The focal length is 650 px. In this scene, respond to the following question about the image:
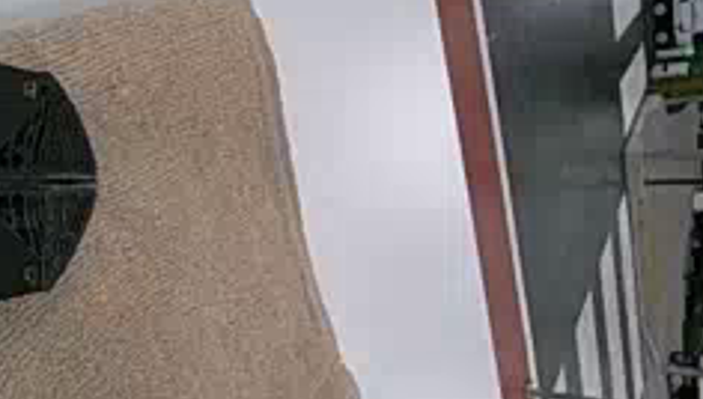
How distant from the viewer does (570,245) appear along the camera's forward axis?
448.7cm

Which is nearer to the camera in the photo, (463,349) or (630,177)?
(463,349)

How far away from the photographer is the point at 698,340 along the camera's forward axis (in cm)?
984.6

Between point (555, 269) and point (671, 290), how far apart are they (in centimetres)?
592.6

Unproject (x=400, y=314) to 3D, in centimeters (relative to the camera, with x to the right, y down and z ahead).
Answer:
(3.0, 7.2, 41.1)

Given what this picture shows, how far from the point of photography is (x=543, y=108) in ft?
13.084

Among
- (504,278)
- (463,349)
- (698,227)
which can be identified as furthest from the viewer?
(698,227)

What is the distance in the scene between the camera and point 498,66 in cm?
331.1

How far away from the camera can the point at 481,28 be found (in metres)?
3.082

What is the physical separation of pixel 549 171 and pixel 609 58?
240.2cm

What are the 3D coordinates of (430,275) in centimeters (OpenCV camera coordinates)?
(5.3, 5.2, 44.8)

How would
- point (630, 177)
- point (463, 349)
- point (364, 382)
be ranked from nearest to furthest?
point (364, 382) < point (463, 349) < point (630, 177)

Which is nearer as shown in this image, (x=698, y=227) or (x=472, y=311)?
(x=472, y=311)

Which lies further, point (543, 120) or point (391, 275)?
point (543, 120)

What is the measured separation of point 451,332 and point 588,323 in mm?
4764

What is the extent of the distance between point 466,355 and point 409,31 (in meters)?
0.247

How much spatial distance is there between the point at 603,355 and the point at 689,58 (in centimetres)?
513.0

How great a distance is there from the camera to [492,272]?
3.207 metres

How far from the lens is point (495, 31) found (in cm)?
325.5

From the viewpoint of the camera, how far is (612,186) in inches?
230.32

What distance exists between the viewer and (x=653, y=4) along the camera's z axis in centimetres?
877.7

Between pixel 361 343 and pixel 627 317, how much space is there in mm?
6554

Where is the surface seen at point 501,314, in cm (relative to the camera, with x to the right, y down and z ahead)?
(74.6, 57.2, 329.5)
